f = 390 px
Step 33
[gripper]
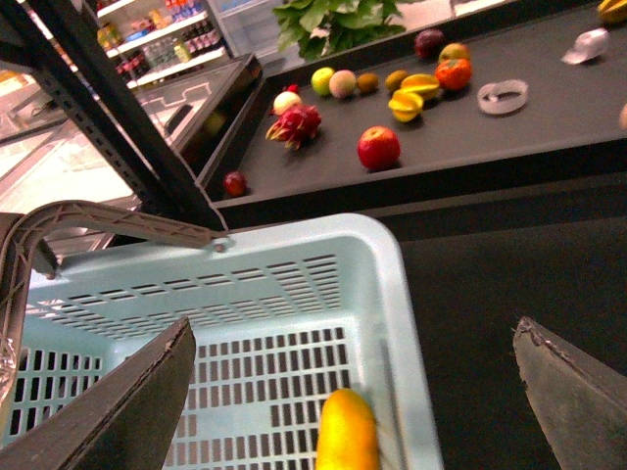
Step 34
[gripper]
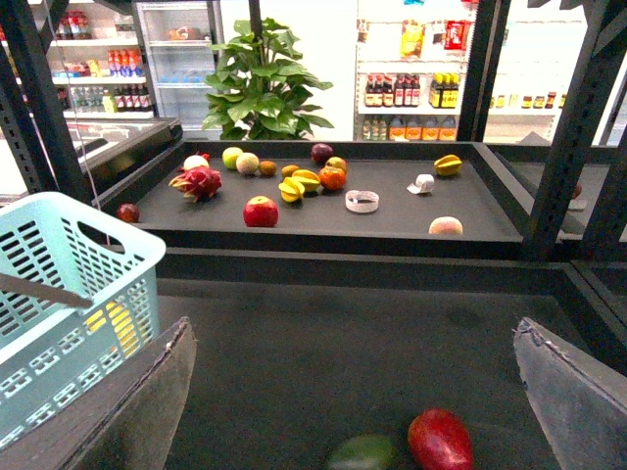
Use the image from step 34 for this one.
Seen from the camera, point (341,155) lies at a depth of 153.5 centimetres.
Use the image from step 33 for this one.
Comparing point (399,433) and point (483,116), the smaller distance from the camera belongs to point (399,433).
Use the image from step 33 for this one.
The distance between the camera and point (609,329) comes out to 48.2 centimetres.
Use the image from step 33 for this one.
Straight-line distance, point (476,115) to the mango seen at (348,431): 80.5 centimetres.
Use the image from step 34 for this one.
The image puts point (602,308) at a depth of 66.2 centimetres.
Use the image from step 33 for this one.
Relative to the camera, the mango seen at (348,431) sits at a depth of 32.5 centimetres.
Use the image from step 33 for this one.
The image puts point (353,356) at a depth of 41.1 centimetres.
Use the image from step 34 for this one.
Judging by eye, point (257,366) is 66.1 centimetres from the camera.
